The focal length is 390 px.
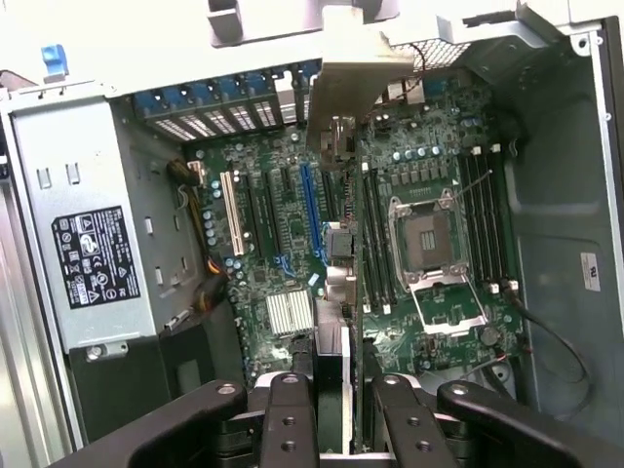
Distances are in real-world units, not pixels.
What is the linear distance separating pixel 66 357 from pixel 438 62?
0.384m

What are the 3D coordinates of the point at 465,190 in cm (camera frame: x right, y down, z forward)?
(16.3, -5.1, 40.2)

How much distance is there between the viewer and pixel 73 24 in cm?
41.0

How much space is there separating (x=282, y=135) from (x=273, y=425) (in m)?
0.351

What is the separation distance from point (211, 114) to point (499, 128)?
0.290m

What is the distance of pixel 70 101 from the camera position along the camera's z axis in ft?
0.834

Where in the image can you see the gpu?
[341,293]

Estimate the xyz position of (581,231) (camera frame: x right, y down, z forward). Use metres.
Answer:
(0.216, -0.006, 0.303)

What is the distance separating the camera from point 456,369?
1.377 feet

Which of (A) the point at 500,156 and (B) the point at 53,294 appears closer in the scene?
(B) the point at 53,294

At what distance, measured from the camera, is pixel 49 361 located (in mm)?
433

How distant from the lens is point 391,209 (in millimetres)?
405

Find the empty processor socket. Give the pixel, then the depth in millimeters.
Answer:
(429, 239), 407 millimeters

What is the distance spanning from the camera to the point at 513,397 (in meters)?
0.439

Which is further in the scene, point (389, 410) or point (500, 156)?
point (500, 156)

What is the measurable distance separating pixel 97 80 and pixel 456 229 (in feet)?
1.142

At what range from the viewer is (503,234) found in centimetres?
40.7

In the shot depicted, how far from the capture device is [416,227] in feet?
1.331
